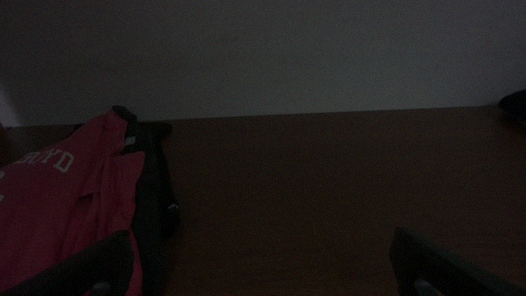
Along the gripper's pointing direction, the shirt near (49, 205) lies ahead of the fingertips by 18.0 centimeters.
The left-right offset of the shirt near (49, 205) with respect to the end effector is 25.3 centimeters to the left.
